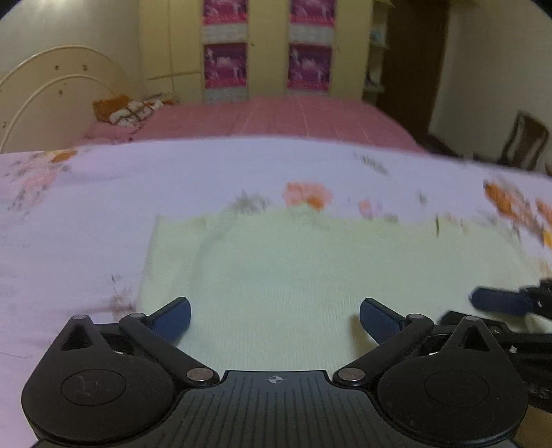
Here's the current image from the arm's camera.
Input: What's the depth to the pale green knitted garment at 293,276? [cm]
Output: 19.0
Input: Give me the range from the camera to the lilac floral bedsheet at 104,193. [cm]
Output: 26.8
Input: What depth would a depth sensor at the camera report for the pink bedspread at 276,116? [cm]
Output: 130.1
Input: am i right that the spot at 186,46 is further from camera than the spot at 184,253
Output: yes
Input: What's the z-distance of the spot at 427,325 from the camera? [cm]
Output: 8.6
